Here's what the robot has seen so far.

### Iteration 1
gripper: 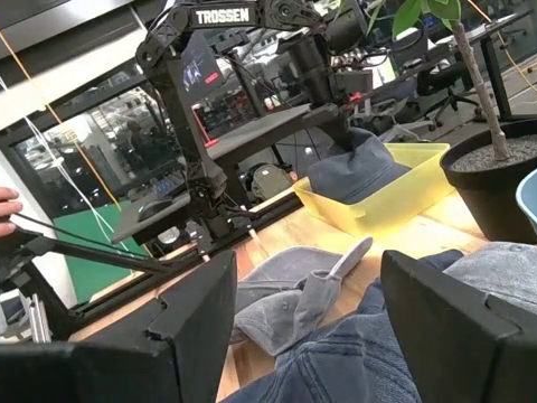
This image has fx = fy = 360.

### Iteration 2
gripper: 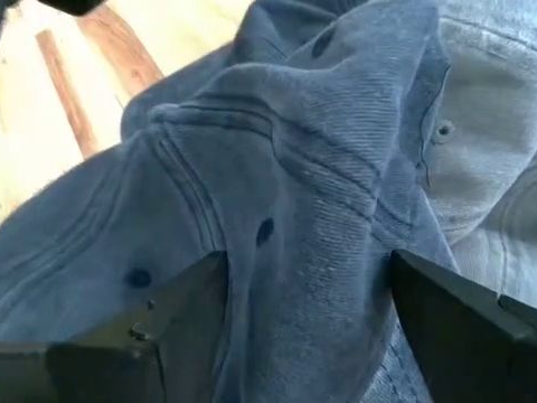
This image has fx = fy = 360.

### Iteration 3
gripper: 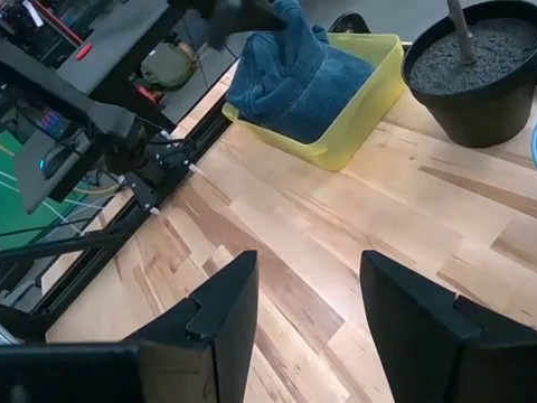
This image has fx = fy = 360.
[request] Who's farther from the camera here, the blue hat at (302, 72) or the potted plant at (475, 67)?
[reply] the blue hat
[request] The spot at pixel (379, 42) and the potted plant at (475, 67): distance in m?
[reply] approx. 0.177 m
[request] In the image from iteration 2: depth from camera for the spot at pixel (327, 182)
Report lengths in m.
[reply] approx. 0.097 m
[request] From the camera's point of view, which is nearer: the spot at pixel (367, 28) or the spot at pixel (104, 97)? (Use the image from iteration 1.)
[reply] the spot at pixel (367, 28)
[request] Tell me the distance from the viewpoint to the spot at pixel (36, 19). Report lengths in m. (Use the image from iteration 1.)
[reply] approx. 3.214 m
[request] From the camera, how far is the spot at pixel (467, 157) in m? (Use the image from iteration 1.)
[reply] approx. 0.407 m
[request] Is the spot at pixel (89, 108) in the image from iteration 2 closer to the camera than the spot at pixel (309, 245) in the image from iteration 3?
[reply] yes
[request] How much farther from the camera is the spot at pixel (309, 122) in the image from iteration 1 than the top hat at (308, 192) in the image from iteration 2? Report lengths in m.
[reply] 0.478 m
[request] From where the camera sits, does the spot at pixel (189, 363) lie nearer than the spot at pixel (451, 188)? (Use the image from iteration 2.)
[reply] yes
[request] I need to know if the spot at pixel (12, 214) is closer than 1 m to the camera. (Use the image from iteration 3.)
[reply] no
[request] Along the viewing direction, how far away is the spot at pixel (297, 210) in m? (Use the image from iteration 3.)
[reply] approx. 0.479 m
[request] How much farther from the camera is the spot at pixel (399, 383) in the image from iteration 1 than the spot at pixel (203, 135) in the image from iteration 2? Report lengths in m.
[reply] 0.021 m
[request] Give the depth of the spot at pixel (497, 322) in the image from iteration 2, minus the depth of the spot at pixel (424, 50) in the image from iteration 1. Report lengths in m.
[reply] -2.626 m
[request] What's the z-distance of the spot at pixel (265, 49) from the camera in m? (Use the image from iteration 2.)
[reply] approx. 0.197 m
